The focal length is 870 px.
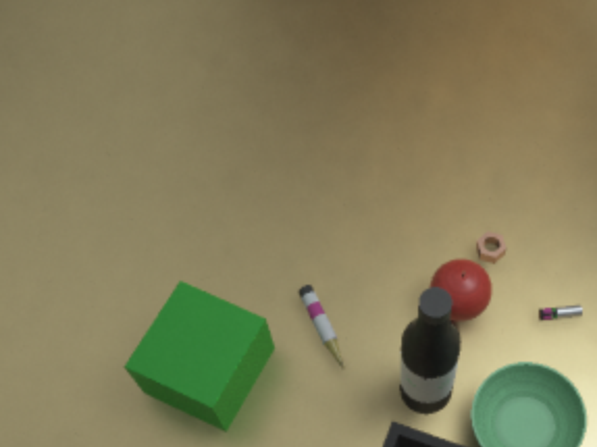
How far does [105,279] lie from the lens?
107.7 cm

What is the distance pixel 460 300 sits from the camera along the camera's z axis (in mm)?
955

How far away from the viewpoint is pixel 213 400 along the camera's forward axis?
0.897 meters

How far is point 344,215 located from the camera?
109.3 cm
